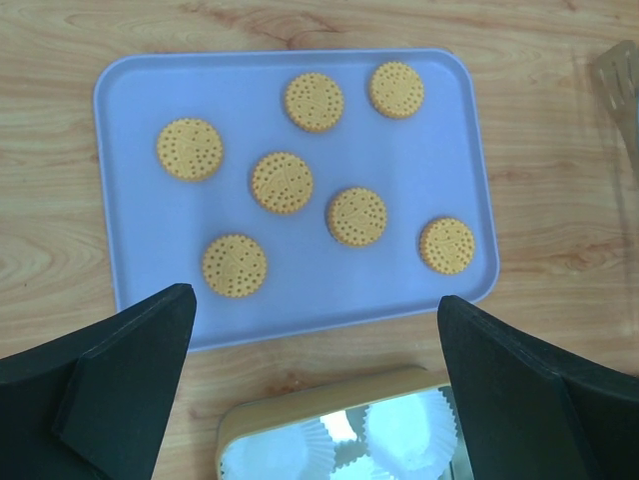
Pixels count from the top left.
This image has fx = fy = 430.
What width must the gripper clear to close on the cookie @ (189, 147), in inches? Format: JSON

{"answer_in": 1.9}

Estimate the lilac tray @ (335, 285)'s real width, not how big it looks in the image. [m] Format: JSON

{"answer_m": 0.313}

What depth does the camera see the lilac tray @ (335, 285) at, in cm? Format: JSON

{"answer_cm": 34.7}

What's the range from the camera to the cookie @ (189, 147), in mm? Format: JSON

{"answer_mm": 324}

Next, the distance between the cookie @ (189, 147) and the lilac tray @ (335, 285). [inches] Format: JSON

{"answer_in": 6.1}

